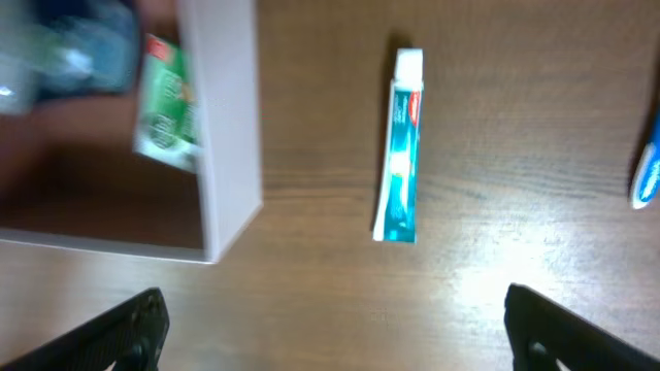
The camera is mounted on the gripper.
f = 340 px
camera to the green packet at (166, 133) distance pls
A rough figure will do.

Looks like 9 inches.

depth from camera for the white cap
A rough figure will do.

It's roughly 9 inches from the lens.

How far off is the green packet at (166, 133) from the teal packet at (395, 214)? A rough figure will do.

My estimate is 7 inches.

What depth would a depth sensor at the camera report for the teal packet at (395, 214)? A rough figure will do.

It's about 10 inches away.

